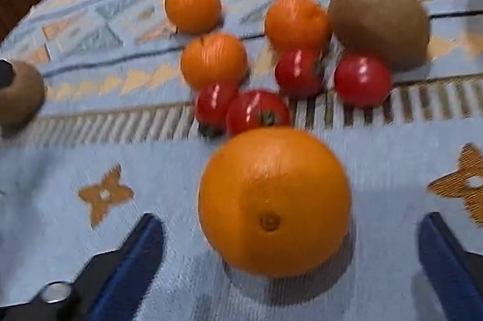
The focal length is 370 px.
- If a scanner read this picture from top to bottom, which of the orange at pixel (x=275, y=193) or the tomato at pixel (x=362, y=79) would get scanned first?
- The tomato.
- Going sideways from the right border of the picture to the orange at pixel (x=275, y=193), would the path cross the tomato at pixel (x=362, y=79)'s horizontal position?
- Yes.
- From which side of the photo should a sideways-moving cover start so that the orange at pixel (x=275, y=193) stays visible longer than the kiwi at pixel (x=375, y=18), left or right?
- Right.
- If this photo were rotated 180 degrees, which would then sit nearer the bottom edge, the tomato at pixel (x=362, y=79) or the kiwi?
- The kiwi.
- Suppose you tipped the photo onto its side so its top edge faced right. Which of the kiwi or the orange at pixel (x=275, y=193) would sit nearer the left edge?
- The orange.
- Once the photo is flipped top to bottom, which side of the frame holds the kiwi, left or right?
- Right.
